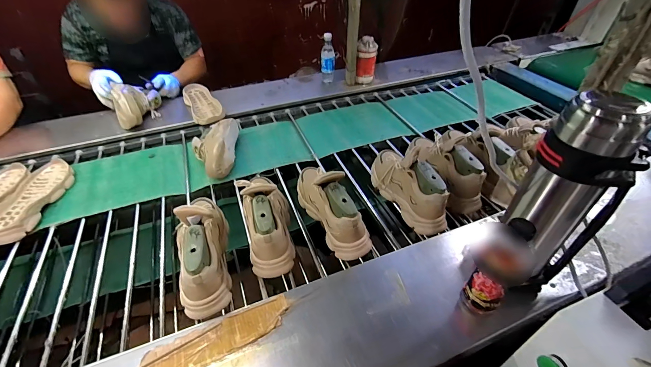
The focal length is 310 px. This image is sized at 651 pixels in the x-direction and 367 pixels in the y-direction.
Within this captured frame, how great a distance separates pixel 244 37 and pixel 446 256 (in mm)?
2465

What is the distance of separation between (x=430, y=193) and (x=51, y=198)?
3.515 ft

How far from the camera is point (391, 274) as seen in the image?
2.240ft

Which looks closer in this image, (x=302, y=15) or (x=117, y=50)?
(x=117, y=50)

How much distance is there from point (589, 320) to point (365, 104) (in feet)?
3.62

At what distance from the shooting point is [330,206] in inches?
28.78

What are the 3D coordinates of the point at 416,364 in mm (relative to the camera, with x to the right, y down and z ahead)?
(162, 322, 542)

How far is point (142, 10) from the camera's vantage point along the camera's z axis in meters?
1.28

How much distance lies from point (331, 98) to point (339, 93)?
0.06 meters

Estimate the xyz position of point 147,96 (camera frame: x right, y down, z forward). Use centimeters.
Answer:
(-70.0, -34.4, 120.3)

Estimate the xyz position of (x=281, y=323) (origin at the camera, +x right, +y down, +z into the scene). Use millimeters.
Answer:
(-87, 275, 598)

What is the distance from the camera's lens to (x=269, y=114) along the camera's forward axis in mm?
1282

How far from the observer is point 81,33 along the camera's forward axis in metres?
1.29

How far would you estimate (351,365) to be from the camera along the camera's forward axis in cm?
54.8

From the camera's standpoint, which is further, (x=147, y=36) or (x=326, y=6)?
(x=326, y=6)

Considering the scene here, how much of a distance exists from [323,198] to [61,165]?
34.95 inches

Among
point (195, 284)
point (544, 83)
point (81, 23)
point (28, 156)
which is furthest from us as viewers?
point (544, 83)

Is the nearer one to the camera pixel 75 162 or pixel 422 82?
pixel 75 162

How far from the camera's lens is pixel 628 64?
47.9 cm

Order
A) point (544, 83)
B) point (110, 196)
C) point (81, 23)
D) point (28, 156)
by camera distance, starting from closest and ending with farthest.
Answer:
1. point (110, 196)
2. point (28, 156)
3. point (81, 23)
4. point (544, 83)

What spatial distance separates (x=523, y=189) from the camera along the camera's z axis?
1.809 ft

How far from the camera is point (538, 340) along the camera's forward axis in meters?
0.52

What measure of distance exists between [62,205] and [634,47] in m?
1.34
